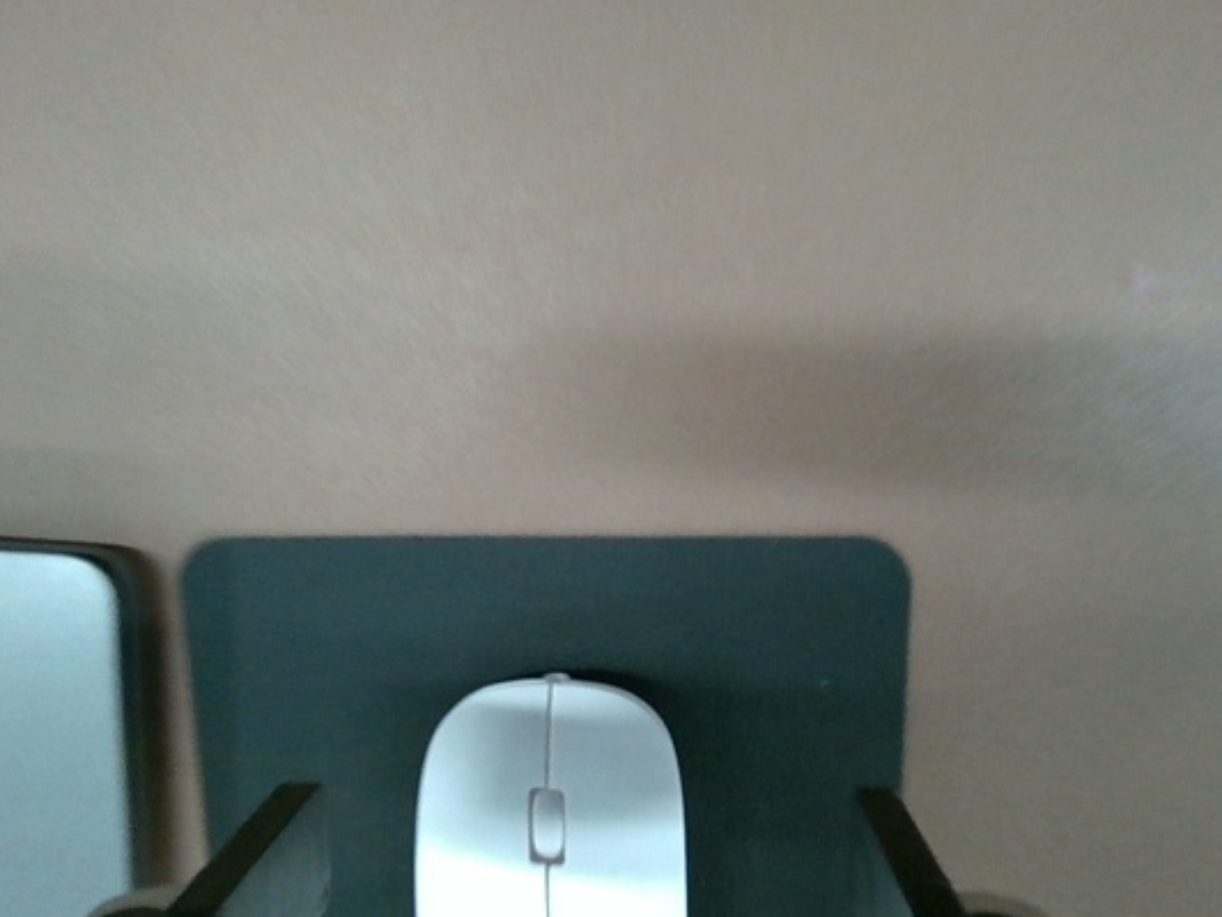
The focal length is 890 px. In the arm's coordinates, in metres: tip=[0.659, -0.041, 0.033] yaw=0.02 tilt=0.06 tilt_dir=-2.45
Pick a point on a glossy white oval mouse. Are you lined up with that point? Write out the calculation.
Glossy white oval mouse: at (547, 851)
Where the gripper would land: (597, 792)
Offset right in the image ≈ -0.010 m
Offset up in the image ≈ -0.013 m
Image right, in the arm's axes = (cos(yaw), sin(yaw)) = (cos(0.02), sin(0.02)) = (1.000, 0.020)
Image up, in the arm's axes = (-sin(yaw), cos(yaw)) = (-0.020, 1.000)
Move = offset right × image right + offset up × image up = -0.010 × (1.000, 0.020) + (-0.013) × (-0.020, 1.000) = (-0.010, -0.013) m
Goal = tip + move = (0.659, -0.041) + (-0.010, -0.013) = (0.649, -0.054) m
Distance to move = √((-0.010)² + (-0.013)²) = 0.016 m
Lined up (within 0.02 m)? 0.016 < 0.02, so yes
